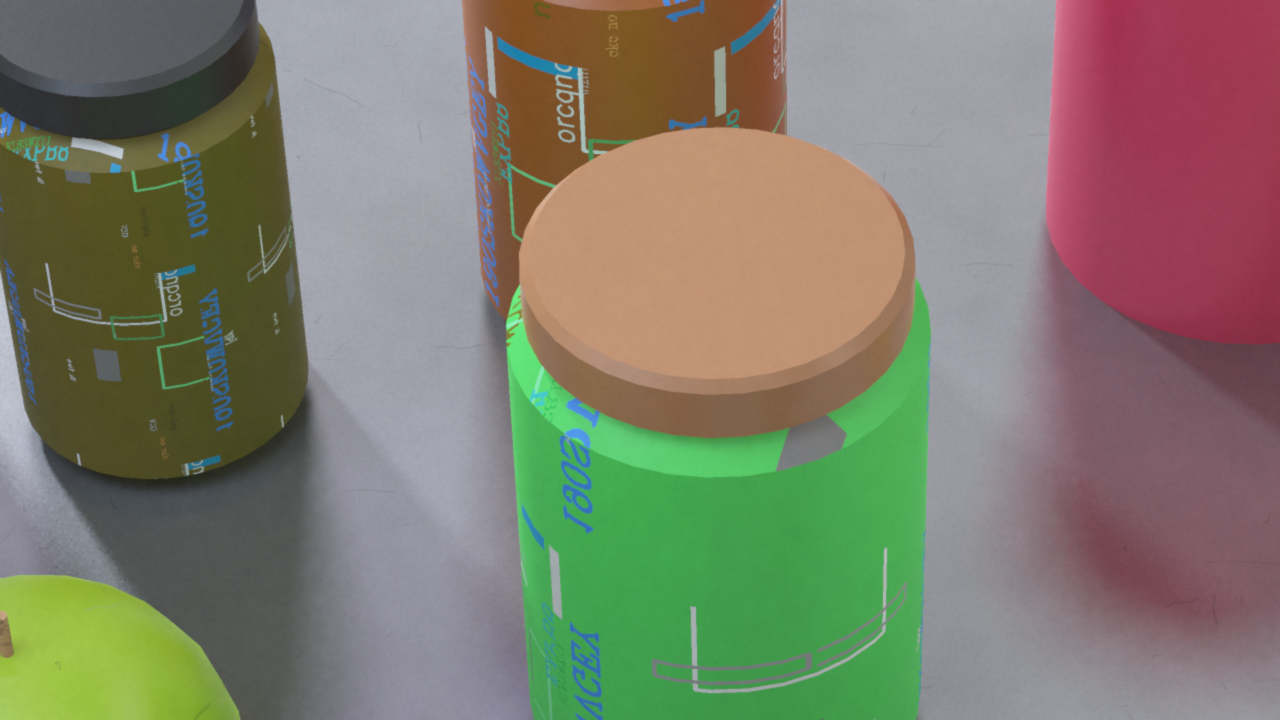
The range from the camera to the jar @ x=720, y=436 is 0.777 m.
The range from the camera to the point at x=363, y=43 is 1.043 m.
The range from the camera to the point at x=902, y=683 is 0.850 m.
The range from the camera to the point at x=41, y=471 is 0.937 m.
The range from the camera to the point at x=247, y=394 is 0.920 m.
